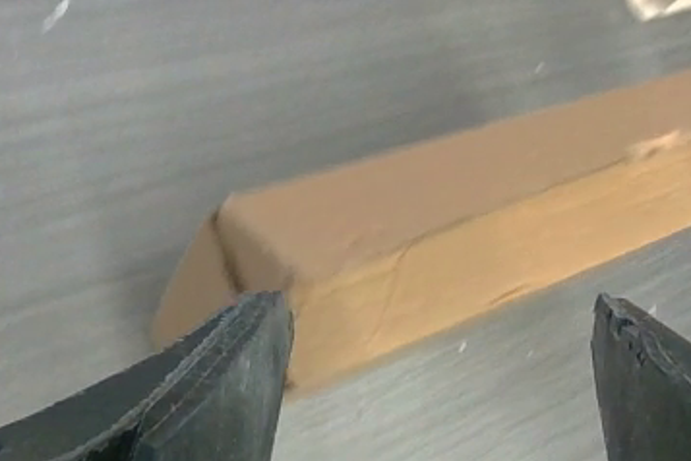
Tell me how much farther the gripper must advance to line up with the cardboard @ (388, 250).

6 cm

For alignment with the cardboard @ (388, 250), is a left correction of the hand required?

yes

